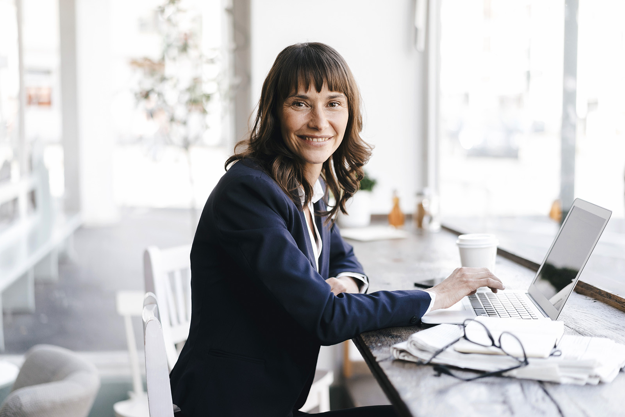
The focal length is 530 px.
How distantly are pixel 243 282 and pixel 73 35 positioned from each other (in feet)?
7.04

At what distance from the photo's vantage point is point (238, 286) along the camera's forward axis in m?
1.14

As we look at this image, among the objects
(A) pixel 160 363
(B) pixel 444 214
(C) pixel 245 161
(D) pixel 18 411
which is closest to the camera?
(A) pixel 160 363

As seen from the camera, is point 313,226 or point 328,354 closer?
point 313,226

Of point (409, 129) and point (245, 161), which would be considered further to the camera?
point (409, 129)

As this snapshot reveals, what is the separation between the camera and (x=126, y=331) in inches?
101

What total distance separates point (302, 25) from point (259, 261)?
2.03 meters

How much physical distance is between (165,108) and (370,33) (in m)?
1.15

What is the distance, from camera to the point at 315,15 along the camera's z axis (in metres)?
2.76

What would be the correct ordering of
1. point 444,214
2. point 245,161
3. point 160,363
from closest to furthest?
1. point 160,363
2. point 245,161
3. point 444,214

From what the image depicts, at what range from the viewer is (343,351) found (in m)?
2.56

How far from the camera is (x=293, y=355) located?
1147mm

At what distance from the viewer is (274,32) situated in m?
2.74

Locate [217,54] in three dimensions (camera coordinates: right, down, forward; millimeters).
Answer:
(-490, -800, 2758)

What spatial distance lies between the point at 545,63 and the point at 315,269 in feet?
6.76

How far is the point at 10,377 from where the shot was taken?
2096mm

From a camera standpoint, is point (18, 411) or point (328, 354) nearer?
point (18, 411)

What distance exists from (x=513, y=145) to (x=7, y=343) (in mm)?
3025

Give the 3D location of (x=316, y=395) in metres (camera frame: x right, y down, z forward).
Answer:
(0.02, 0.71, 2.02)

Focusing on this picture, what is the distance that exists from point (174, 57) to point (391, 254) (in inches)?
59.5

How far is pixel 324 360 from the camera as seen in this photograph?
2.53m

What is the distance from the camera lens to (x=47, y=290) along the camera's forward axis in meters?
2.78

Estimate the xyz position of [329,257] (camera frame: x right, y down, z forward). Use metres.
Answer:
(0.05, 0.14, 1.55)
